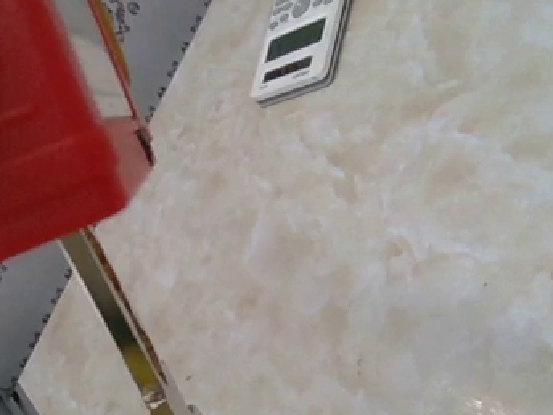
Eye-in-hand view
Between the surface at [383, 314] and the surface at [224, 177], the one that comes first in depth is the surface at [383, 314].
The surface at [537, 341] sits 291 mm from the camera.
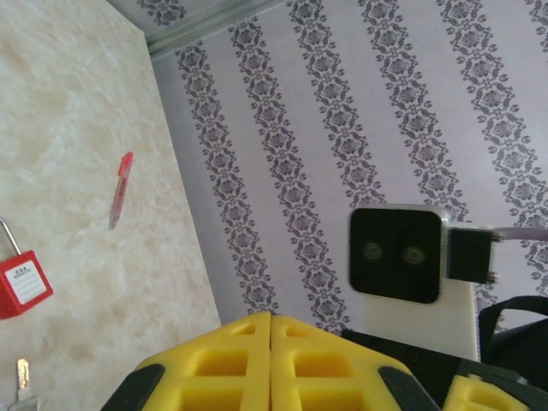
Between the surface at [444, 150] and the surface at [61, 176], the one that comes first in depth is the surface at [61, 176].
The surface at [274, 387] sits 58 mm from the camera.
